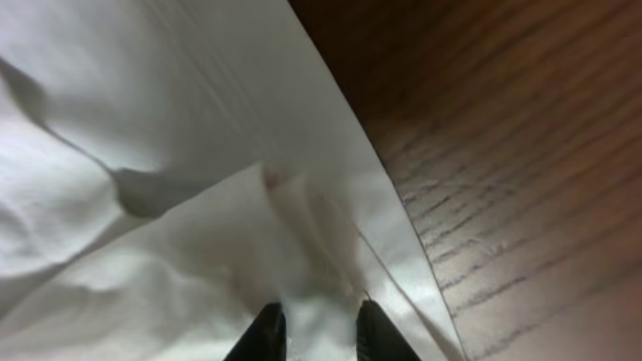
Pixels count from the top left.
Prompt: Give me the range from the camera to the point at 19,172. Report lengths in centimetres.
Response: About 9.9 cm.

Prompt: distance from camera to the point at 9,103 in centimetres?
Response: About 9.2 cm.

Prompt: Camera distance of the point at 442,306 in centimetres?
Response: About 11.2 cm.

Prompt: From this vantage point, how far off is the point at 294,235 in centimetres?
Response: About 10.0 cm.

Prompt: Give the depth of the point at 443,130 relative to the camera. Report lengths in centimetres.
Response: About 9.4 cm.

